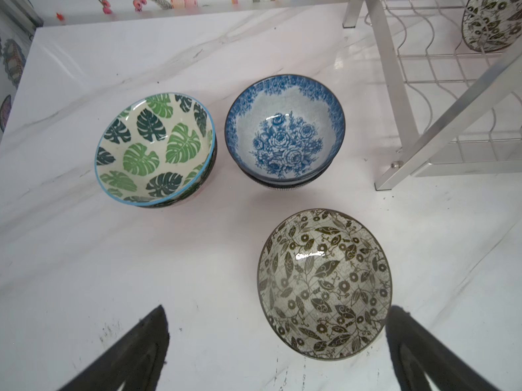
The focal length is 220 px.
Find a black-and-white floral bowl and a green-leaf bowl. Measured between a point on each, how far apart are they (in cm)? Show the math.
Black-and-white floral bowl: at (324, 285), depth ~ 22.8 cm
Green-leaf bowl: at (154, 148), depth ~ 26.3 cm
Difference in the image plane ~ 23.7 cm
Depth difference = 26.3 - 22.8 = 3.5 cm
Distance = sqrt(difference in the image plane**2 + depth difference**2) = sqrt(23.7**2 + 3.5**2) = 24.0 cm
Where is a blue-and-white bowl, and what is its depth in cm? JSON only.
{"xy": [285, 129], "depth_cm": 26.5}
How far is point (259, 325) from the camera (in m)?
0.231
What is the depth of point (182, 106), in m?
0.242
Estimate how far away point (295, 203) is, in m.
0.269
